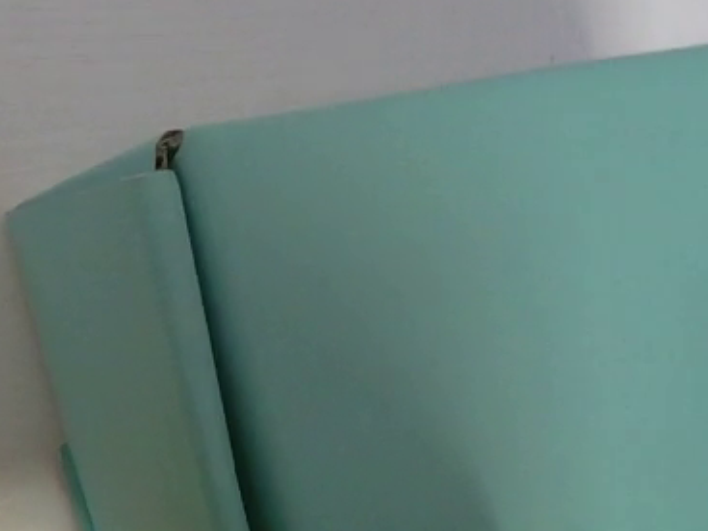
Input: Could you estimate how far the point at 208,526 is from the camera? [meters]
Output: 0.071 m.
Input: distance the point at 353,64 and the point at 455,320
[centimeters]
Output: 6.7 cm.
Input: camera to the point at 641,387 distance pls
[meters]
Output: 0.115 m.
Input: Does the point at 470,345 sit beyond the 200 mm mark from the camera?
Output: No.
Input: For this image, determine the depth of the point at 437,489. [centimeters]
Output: 8.5 cm.
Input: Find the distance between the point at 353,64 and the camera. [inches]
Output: 5.5 in.
